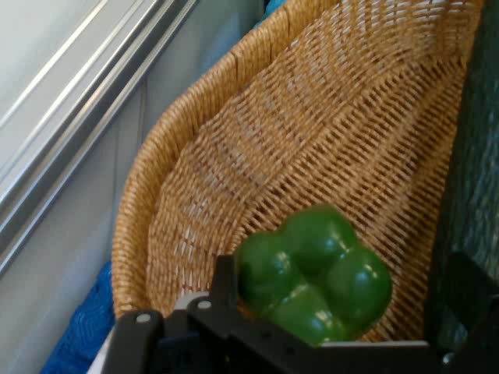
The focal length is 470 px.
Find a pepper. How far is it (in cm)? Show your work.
Position in the image: (309, 278)
Edges: (268, 231), (359, 336)
Size in the image = √((359 − 268)² + (336 − 231)²) = 139 px
True size ≈ 5.3 cm
Depth = focal length × true size ÷ size in the image = 470 × 5.3 ÷ 139 = 17.9 cm
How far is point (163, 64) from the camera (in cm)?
58.0
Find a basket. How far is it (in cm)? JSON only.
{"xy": [330, 107], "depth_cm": 31.4}
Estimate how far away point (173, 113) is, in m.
0.236
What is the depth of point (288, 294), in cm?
18.1
